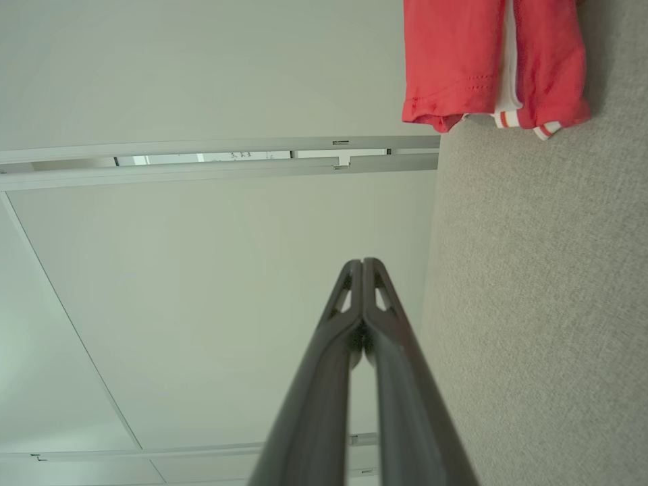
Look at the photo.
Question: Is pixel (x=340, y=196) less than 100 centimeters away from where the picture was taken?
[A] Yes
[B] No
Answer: [A] Yes

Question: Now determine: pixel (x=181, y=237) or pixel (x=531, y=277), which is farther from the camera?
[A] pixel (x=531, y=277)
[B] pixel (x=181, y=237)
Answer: [B] pixel (x=181, y=237)

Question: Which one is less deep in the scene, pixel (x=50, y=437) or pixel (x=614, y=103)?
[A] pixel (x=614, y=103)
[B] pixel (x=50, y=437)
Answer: [A] pixel (x=614, y=103)

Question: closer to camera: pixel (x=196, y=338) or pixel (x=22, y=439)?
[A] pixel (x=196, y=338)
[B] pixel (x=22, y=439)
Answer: [A] pixel (x=196, y=338)

